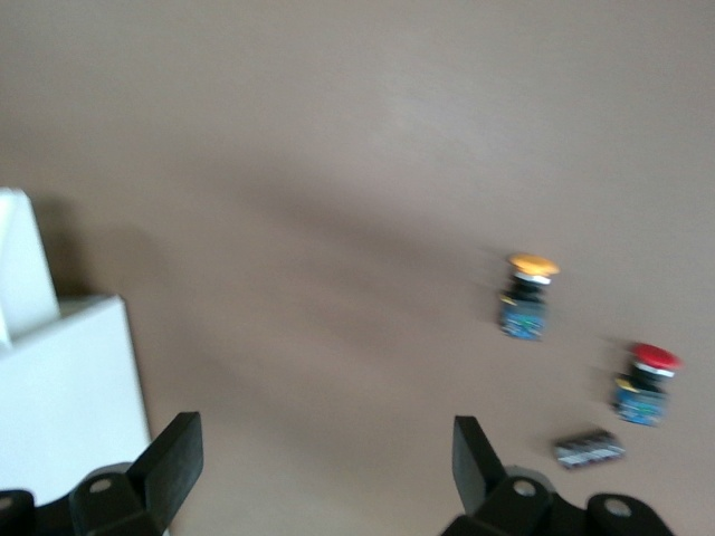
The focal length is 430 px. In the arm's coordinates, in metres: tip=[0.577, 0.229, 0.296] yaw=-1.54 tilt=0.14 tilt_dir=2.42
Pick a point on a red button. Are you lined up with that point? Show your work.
Red button: at (649, 354)
Where the gripper would land: (374, 265)
Gap right in the image ≈ 0.278 m
Gap up in the image ≈ -0.086 m
Image right, in the arm's axes = (cos(yaw), sin(yaw)) = (cos(-1.54), sin(-1.54)) = (0.031, -1.000)
Image up, in the arm's axes = (-sin(yaw), cos(yaw)) = (1.000, 0.031)
Move = gap right × image right + gap up × image up = 0.278 × (0.031, -1.000) + (-0.086) × (1.000, 0.031) = (-0.077, -0.281) m
New position = tip + move = (0.577, 0.229) + (-0.077, -0.281) = (0.500, -0.052) m
Length of the move = √((-0.077)² + (-0.281)²) = 0.291 m
Lined up (within 0.02 m)? 0.291 ≥ 0.02, so no
